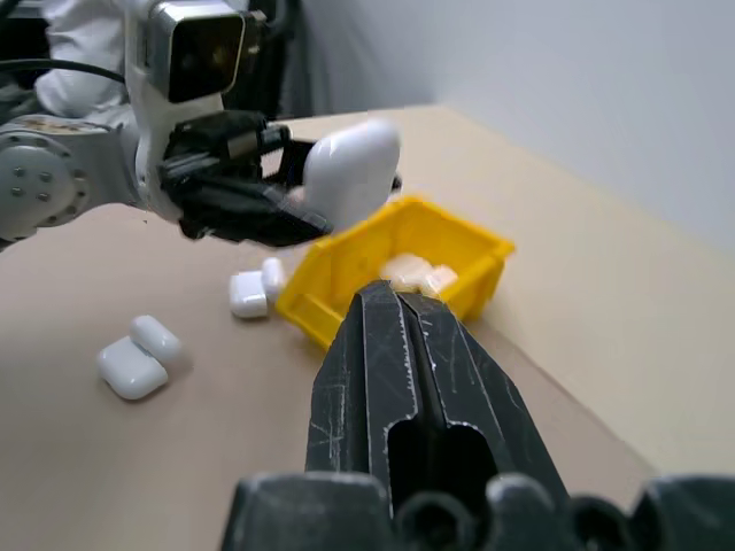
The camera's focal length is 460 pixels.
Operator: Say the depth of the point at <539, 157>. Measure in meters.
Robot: 0.77 meters
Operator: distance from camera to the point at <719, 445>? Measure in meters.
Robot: 0.34 meters
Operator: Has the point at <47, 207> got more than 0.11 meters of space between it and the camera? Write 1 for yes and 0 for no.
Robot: 1
